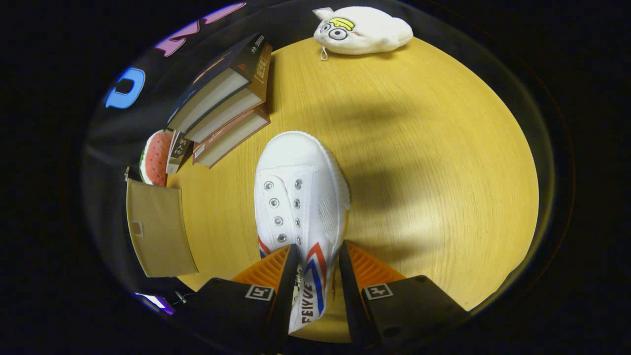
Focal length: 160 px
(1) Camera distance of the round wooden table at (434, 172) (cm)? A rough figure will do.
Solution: 12 centimetres.
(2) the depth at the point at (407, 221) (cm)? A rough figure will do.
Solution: 12 centimetres.
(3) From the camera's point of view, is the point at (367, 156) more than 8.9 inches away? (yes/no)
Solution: No.
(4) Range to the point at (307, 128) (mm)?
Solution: 190 millimetres.
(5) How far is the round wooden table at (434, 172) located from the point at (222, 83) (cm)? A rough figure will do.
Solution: 25 centimetres.
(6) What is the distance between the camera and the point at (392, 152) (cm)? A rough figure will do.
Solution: 14 centimetres.
